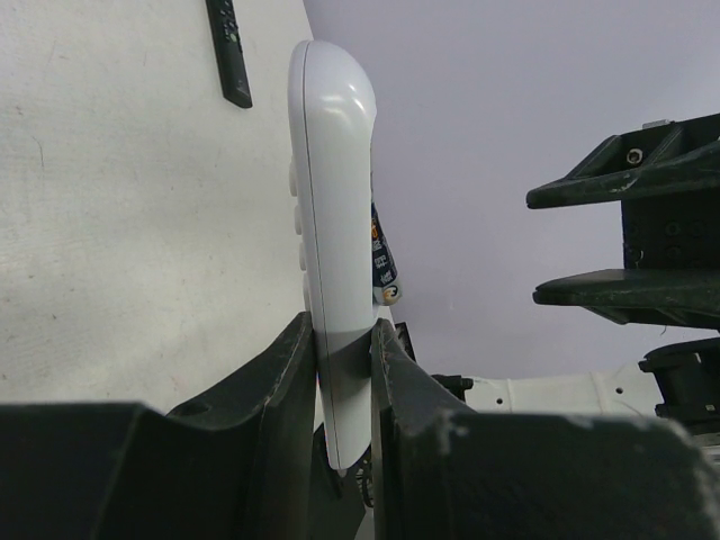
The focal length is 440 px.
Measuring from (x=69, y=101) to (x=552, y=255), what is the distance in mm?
680

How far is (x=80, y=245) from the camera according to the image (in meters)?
0.269

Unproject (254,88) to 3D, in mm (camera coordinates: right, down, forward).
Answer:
(-121, -220, 518)

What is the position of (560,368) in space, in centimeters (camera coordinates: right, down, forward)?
(35.1, 16.1, 75.9)

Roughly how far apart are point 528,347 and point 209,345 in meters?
0.593

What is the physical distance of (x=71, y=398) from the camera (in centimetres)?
24.3

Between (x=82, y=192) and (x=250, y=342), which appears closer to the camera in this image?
(x=82, y=192)

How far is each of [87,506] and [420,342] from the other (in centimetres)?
82.4

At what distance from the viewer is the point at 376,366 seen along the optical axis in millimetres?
97

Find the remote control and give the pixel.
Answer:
(333, 169)

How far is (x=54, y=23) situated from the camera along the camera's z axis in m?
0.287

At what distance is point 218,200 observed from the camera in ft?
1.336

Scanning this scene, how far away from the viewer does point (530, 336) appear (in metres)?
0.765

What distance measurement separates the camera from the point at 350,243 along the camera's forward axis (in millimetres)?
111

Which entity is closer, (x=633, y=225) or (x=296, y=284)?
(x=633, y=225)

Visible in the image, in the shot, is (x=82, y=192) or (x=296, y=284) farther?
(x=296, y=284)

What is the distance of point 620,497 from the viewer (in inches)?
1.23

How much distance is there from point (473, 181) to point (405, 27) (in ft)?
0.917
